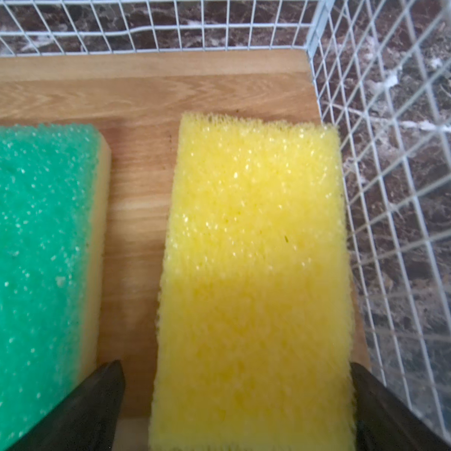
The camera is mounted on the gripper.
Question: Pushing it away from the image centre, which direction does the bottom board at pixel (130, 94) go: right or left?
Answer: left

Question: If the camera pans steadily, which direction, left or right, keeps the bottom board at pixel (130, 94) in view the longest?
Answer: left

